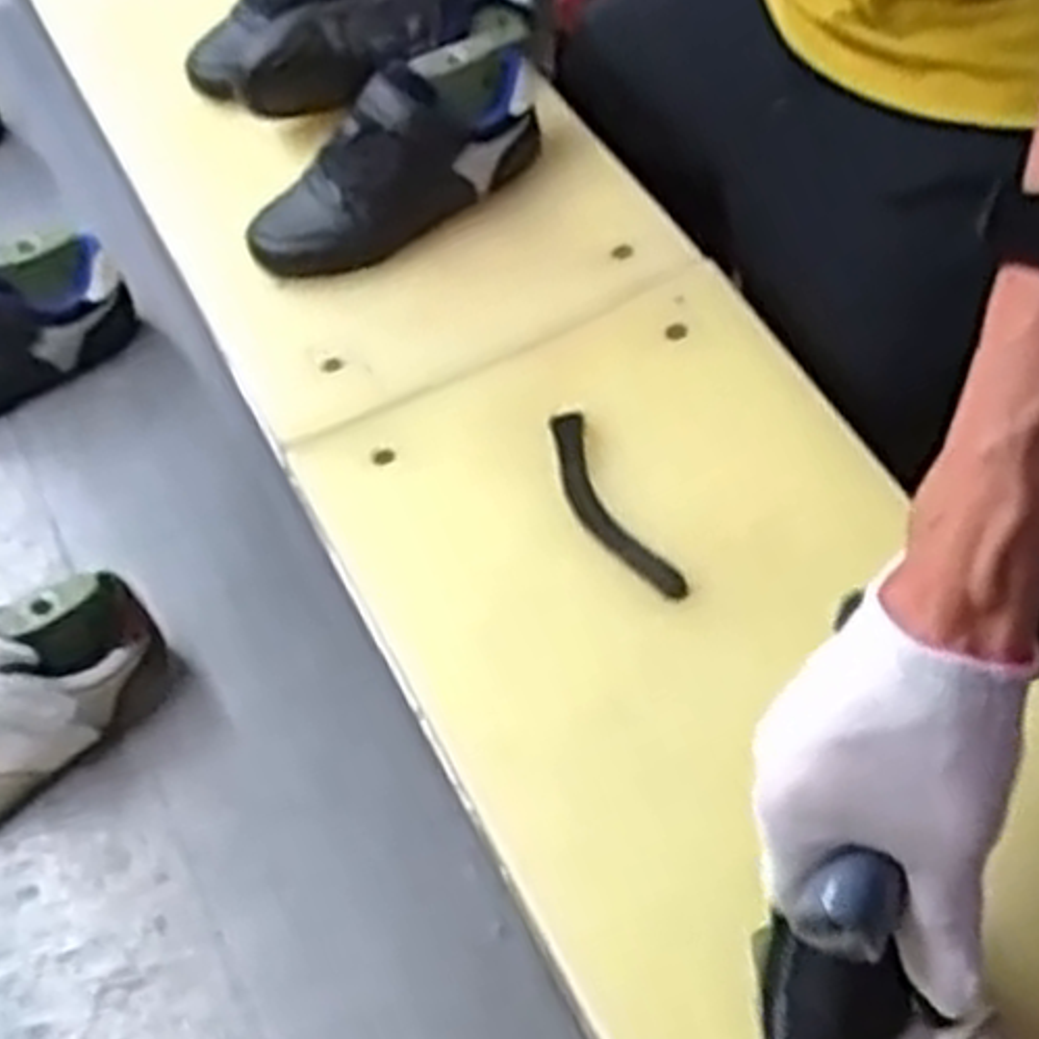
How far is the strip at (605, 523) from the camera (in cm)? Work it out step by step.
Opposite edges: (556, 414), (675, 601)
Real size across the line of sight ≈ 11.5 cm
Size in pixels = √((675 − 556)² + (601 − 414)²) = 222 px
Focal length ≈ 1560 px
Distance = focal length × real size ÷ size in pixels = 1560 × 11.5 ÷ 222 = 80.8 cm
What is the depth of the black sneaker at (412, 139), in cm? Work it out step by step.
Opposite edges: (248, 247), (533, 69)
Real size across the line of sight ≈ 19.6 cm
Size in pixels = √((533 − 248)² + (247 − 69)²) = 336 px
Distance = focal length × real size ÷ size in pixels = 1560 × 19.6 ÷ 336 = 91.0 cm
